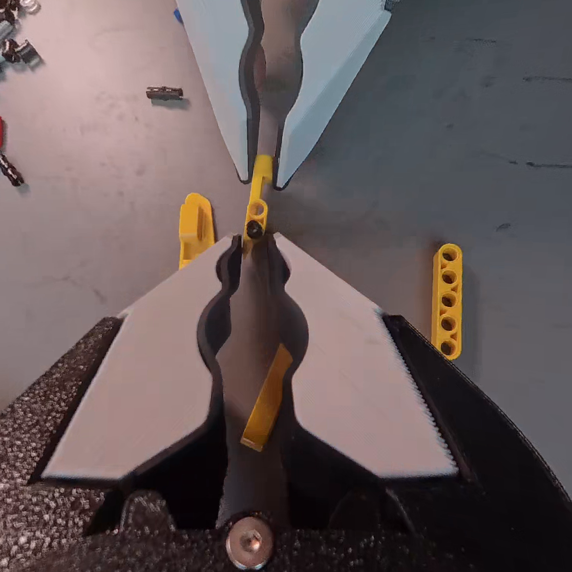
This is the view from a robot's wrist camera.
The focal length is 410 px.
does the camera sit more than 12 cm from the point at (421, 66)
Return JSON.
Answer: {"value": true}
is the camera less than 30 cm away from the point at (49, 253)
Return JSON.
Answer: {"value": true}
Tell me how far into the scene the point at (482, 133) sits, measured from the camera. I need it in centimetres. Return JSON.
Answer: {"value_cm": 16.4}
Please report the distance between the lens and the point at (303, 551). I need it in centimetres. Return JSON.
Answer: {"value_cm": 5.2}
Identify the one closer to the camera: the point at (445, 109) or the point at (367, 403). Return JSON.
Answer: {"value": "point at (367, 403)"}
